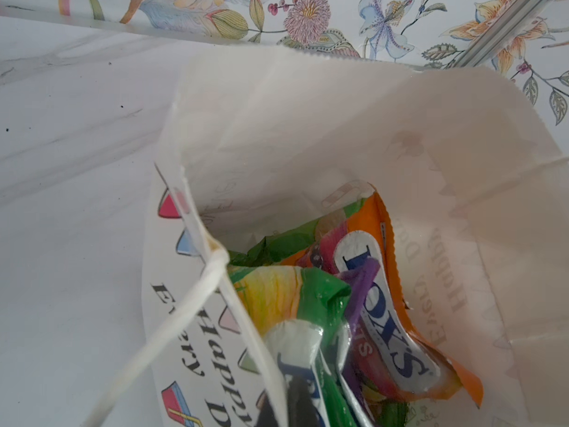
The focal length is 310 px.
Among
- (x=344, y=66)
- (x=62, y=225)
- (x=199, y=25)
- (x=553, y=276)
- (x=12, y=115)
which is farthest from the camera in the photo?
(x=199, y=25)

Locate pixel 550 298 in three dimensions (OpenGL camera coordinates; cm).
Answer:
(13.4, -4.0, -15.4)

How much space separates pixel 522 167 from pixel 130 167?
352mm

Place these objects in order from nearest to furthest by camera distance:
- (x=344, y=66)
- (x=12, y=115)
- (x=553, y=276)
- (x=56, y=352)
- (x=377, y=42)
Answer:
1. (x=344, y=66)
2. (x=553, y=276)
3. (x=56, y=352)
4. (x=12, y=115)
5. (x=377, y=42)

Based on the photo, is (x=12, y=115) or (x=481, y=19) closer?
(x=12, y=115)

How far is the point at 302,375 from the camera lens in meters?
0.11

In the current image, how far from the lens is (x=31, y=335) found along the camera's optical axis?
258mm

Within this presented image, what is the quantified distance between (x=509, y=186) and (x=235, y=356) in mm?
164

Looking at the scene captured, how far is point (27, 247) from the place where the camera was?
0.927 ft

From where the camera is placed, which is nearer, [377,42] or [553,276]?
[553,276]

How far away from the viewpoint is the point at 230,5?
1.623 ft

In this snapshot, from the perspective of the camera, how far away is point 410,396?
0.587ft

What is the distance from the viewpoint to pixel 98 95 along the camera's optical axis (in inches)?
14.73

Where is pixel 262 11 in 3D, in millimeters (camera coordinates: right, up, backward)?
(-36, 312, -520)

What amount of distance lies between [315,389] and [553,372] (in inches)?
5.19

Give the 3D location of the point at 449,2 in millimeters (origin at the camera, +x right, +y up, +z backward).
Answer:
(336, 401, -631)

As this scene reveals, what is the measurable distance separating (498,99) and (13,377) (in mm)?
372

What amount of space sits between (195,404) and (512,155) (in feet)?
0.65

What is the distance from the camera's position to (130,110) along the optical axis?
381mm

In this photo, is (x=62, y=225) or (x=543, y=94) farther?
(x=543, y=94)

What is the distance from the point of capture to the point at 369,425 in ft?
0.36

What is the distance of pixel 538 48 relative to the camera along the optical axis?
0.67m

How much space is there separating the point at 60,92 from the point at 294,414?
41.8 centimetres
